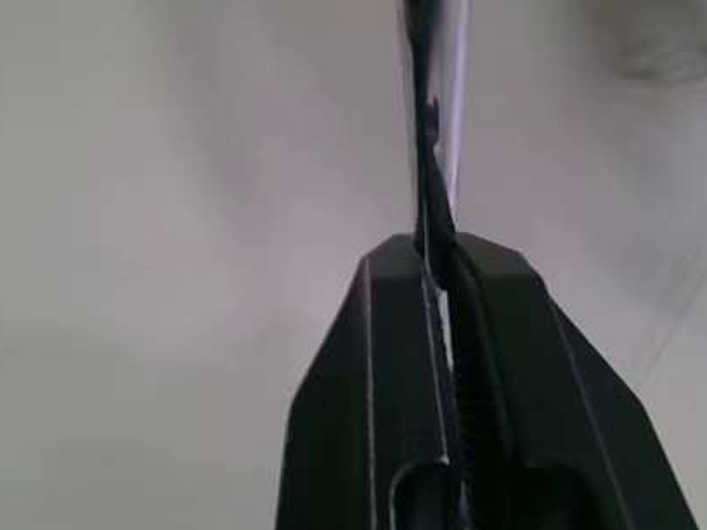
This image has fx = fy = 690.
1. The point at (x=522, y=312) is how far from the point at (x=529, y=402) (millimeters)?
11 millimetres
2. What's the straight distance from the point at (x=642, y=426) over to the point at (x=506, y=445) (millimeters)?
13 millimetres
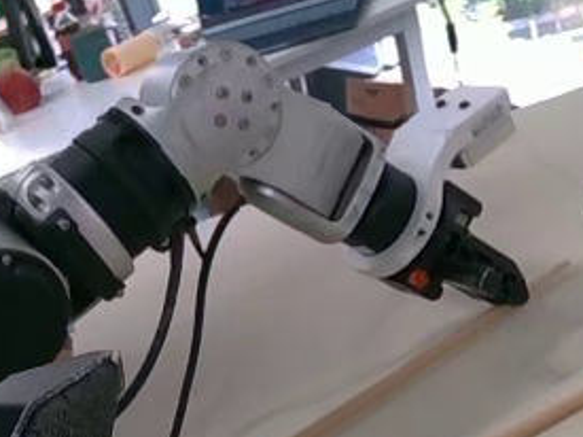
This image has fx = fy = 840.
3. The point at (x=535, y=391) is how far from the point at (x=350, y=410)?
a: 156 millimetres b: 93 millimetres
b
4. What's the straight distance from the point at (x=73, y=236) over to the point at (x=270, y=94)?
a: 112 millimetres b: 52 millimetres
a
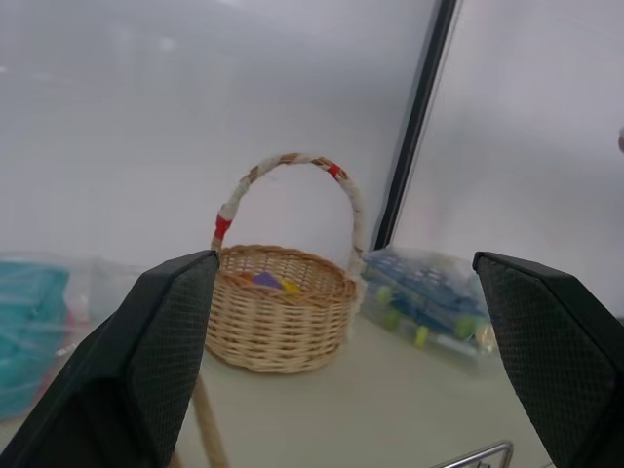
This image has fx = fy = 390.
5. The point at (x=30, y=370) is how far from the point at (x=99, y=273)?
a: 22 millimetres b: 147 millimetres c: 42 millimetres d: 78 millimetres
b
6. What's the straight distance from the point at (x=572, y=409) over to the point at (x=468, y=350)?
a: 523 millimetres b: 862 millimetres c: 1419 millimetres
a
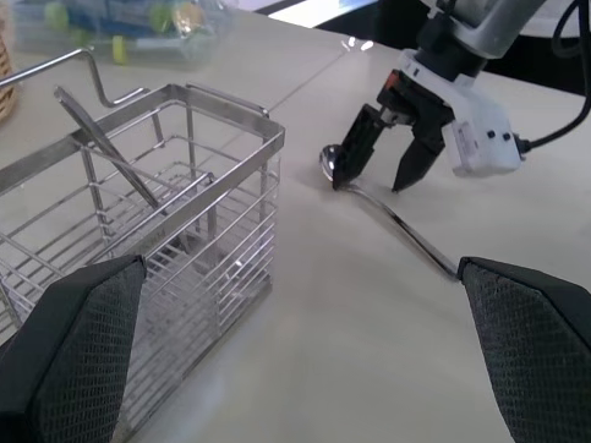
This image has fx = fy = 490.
7. The point at (x=312, y=388) is how far from the point at (x=256, y=351)?
a: 85 millimetres b: 42 millimetres c: 20 millimetres
b
8. What's the straight distance from the point at (x=345, y=285) over to the point at (x=163, y=40)?
a: 405 millimetres b: 200 millimetres c: 98 millimetres
a
